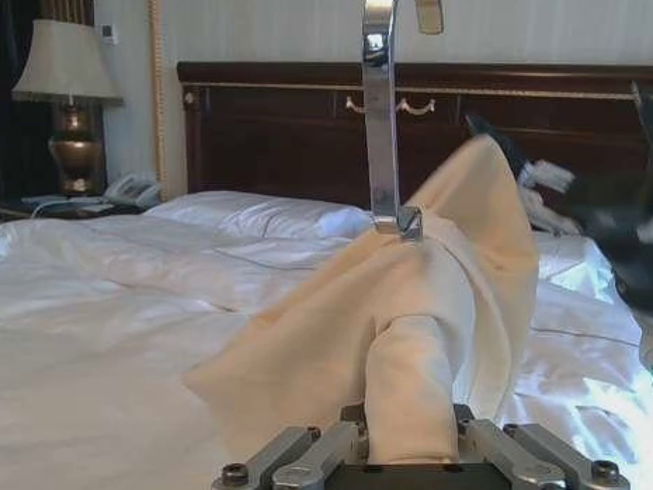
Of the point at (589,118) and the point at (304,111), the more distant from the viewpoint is the point at (304,111).
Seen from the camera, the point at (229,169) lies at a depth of 2.42m.
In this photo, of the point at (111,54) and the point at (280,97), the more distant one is the point at (111,54).
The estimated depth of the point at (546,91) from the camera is 1.74m.
